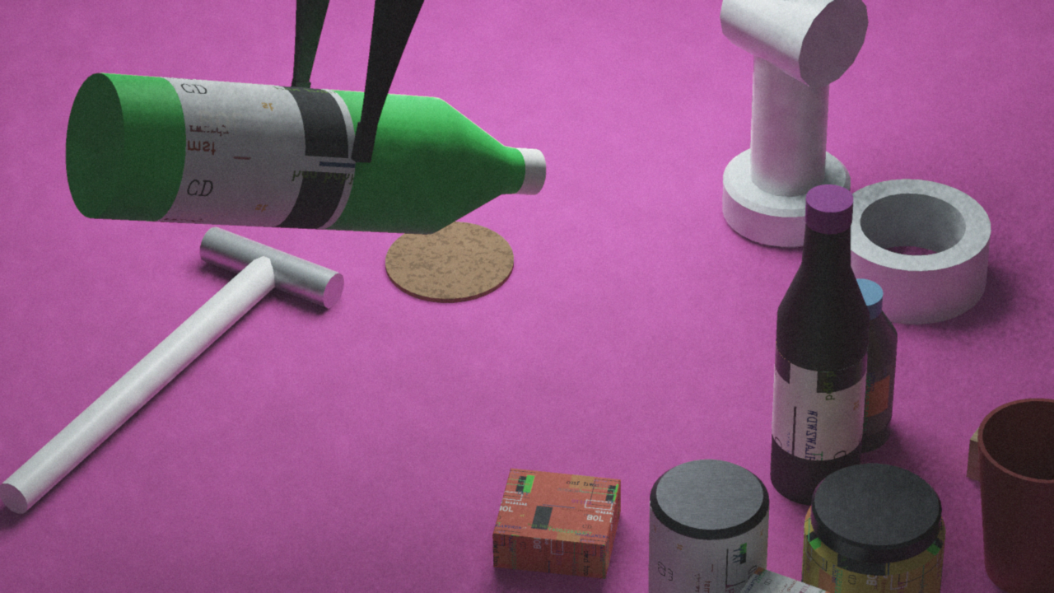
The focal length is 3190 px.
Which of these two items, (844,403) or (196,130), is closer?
(196,130)

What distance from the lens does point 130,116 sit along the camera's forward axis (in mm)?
1888

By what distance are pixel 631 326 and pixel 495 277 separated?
0.113 metres

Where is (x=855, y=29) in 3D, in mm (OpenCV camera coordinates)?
(234, -190, 2271)

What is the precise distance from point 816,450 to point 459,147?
0.317m

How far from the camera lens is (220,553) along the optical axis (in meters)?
2.094

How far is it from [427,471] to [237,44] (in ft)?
1.828

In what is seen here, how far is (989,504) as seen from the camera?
2.018m

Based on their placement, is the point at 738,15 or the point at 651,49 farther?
the point at 651,49

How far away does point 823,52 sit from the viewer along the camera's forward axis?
88.83 inches

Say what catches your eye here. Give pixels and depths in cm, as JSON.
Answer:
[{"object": "bottle", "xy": [819, 354], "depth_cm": 204.5}]

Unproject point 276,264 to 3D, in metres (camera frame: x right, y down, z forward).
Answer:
(-0.181, -0.023, 2.304)

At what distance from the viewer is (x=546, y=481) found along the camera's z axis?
2102 millimetres

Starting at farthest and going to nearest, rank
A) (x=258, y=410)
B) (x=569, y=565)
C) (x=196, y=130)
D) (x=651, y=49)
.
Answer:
(x=651, y=49), (x=258, y=410), (x=569, y=565), (x=196, y=130)

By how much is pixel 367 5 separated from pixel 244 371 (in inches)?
19.05

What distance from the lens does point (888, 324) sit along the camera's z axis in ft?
6.981

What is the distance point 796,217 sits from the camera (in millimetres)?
2330

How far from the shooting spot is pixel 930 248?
2346 millimetres
